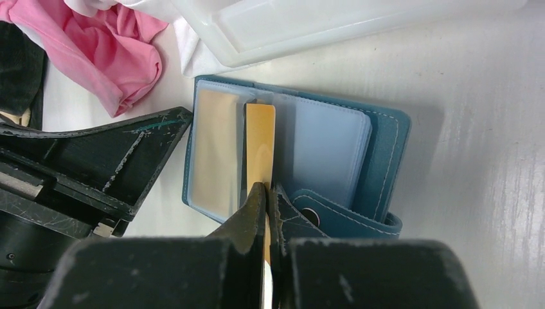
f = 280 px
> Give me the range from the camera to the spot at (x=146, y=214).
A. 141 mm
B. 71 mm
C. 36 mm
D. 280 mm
D.
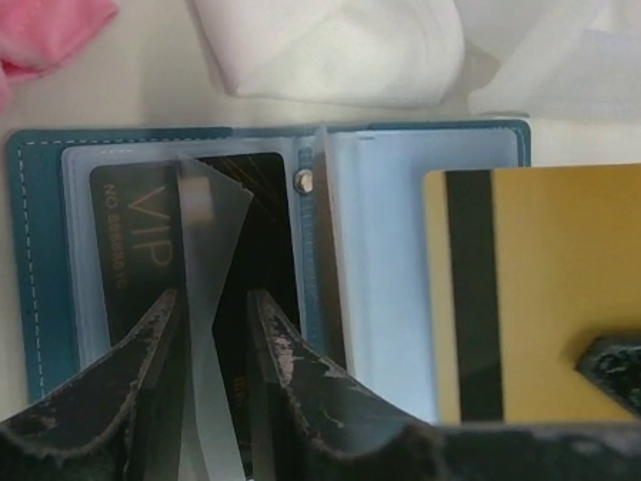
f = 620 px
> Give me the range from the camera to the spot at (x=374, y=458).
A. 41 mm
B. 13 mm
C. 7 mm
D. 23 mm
A.
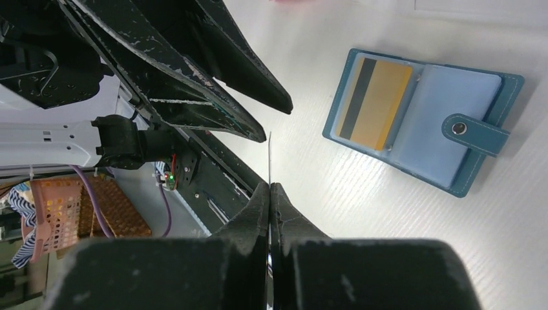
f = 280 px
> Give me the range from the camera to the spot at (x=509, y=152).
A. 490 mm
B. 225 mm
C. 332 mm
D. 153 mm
B.
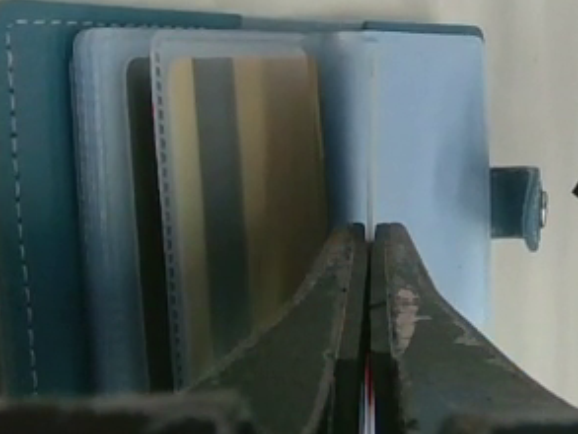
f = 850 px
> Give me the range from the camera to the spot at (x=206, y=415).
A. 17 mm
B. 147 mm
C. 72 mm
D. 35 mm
D.
